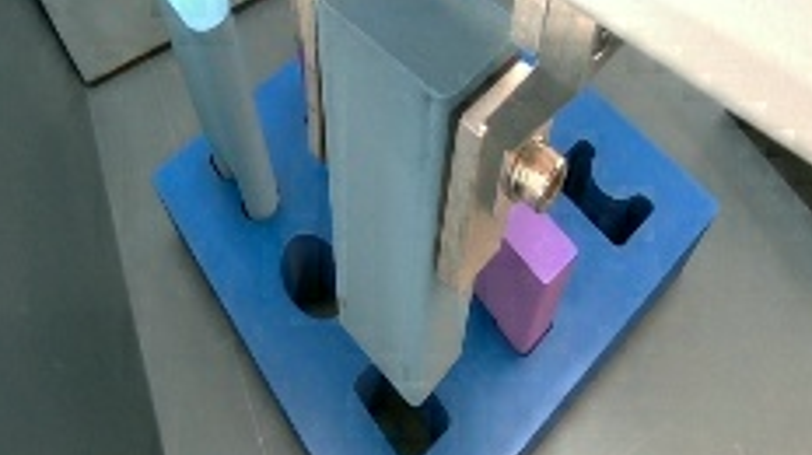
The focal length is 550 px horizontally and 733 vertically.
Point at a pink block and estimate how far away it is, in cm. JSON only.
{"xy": [523, 285], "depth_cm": 24.0}
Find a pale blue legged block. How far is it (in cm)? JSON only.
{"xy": [194, 8], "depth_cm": 23.1}
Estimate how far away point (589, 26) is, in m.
0.09
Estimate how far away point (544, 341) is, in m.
0.27
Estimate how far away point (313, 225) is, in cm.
30.9
